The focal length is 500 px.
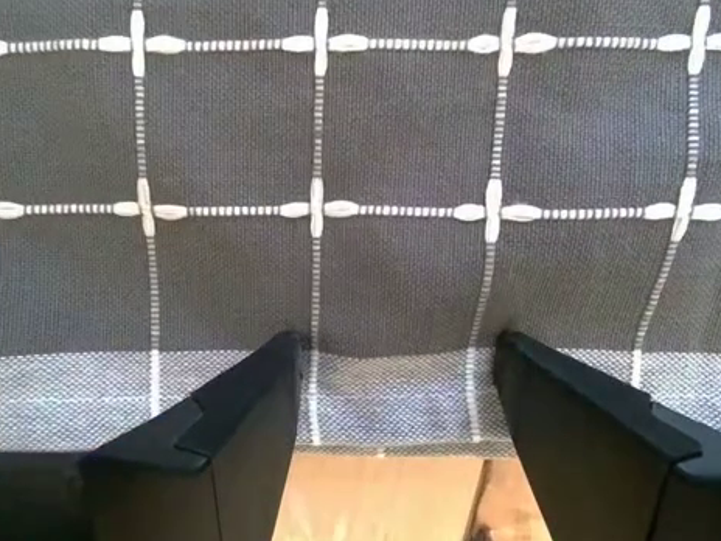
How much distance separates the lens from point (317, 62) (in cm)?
9.9

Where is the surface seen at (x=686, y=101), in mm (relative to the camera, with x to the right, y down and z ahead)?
(64, -33, 101)

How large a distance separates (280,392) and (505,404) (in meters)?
0.04

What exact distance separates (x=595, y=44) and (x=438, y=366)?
7.2 centimetres

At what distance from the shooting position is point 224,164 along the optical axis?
101 millimetres

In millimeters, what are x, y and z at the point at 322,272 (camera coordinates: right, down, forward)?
(-8, 1, 107)

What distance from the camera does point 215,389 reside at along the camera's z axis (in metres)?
0.08

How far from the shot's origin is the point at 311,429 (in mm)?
106

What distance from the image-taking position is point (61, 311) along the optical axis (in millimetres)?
107

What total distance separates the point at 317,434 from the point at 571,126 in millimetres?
81

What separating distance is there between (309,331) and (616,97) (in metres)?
0.08

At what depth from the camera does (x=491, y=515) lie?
11.1 centimetres

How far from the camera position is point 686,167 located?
0.334 ft

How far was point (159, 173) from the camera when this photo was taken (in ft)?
0.33

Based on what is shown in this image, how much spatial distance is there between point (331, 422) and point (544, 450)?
0.141ft

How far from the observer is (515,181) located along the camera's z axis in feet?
0.34

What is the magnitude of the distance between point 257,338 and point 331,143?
4.5cm

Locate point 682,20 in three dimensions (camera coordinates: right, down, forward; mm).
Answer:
(62, -48, 99)
